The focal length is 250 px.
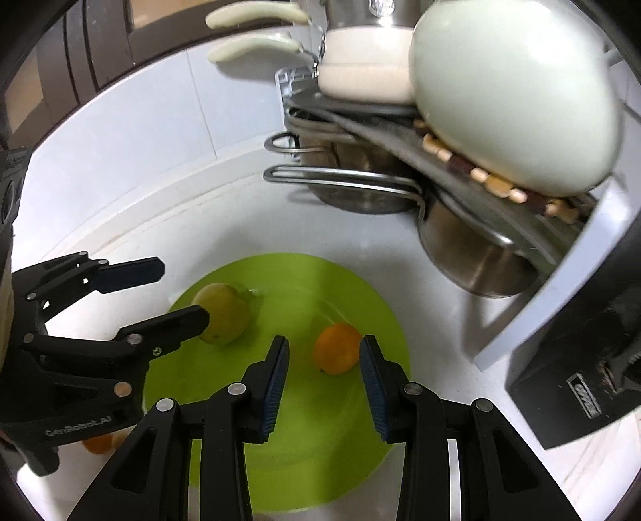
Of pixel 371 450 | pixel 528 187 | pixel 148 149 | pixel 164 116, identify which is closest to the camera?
pixel 528 187

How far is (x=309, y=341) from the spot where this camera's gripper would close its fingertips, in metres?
0.067

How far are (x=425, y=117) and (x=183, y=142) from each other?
13.74 inches

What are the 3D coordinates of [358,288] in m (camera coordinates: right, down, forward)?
(0.029, 0.011, 0.204)

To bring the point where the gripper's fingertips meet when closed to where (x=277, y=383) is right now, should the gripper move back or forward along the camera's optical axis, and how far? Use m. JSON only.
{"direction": "back", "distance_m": 0.039}

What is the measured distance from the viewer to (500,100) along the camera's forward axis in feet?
0.220

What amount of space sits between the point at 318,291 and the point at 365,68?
213 millimetres

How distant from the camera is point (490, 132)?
0.276 ft

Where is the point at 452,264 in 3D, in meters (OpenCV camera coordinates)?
(0.121, -0.011, 0.209)

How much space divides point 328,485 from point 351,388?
0.074m

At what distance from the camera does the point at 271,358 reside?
98 mm

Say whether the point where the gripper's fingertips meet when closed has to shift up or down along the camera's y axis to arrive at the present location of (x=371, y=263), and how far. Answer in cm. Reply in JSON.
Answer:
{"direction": "up", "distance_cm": 4.9}

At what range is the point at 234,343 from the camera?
0.195 meters

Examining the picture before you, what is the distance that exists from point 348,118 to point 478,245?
0.510ft

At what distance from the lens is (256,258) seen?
9.21 inches

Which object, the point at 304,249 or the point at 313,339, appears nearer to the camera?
the point at 313,339

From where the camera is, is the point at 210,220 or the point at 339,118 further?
the point at 210,220

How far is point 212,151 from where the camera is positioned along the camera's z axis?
0.334 metres

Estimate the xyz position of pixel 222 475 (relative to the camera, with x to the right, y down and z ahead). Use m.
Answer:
(-0.024, 0.047, 0.040)

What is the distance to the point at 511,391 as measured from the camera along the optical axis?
0.143m

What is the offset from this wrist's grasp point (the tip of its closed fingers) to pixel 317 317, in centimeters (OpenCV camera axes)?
(-0.7, -0.1, 7.6)

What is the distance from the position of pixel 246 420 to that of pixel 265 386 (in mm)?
16

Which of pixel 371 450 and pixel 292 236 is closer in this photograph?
pixel 371 450

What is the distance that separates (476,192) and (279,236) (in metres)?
0.219

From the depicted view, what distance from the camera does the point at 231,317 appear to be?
17.3 centimetres

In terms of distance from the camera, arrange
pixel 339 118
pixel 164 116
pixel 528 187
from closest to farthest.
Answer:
pixel 528 187, pixel 339 118, pixel 164 116

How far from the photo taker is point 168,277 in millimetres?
258
